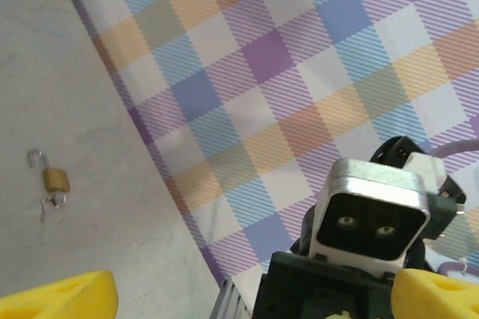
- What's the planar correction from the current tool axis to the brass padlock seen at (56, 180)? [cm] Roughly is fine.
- 21 cm left, then 10 cm down
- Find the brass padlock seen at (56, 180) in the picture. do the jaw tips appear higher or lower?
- Lower
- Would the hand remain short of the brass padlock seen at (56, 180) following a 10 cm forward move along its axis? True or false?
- True
